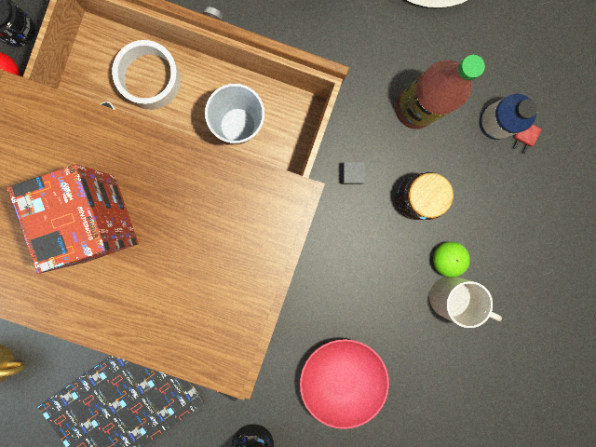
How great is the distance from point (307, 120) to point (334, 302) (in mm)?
346

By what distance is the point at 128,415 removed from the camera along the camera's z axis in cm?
107.2

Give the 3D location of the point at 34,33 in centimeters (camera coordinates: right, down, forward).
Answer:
(-46.3, -33.3, 107.2)

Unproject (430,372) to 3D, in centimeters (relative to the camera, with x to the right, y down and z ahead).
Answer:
(24.0, 26.9, 111.6)

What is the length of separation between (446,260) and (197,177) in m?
0.489

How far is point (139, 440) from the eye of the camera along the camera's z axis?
1.073 meters

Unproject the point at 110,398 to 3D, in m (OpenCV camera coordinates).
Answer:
(-0.329, 0.306, 1.070)

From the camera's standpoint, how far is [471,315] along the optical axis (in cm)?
107.2

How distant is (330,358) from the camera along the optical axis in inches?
43.33

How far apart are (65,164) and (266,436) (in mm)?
581

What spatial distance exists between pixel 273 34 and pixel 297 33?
44 mm

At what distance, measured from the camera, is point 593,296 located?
1134 mm

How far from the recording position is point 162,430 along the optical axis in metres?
1.075

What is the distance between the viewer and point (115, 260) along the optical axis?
2.556 ft

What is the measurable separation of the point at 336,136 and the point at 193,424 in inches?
22.63

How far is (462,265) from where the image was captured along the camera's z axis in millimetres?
1062

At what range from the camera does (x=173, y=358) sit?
2.573ft
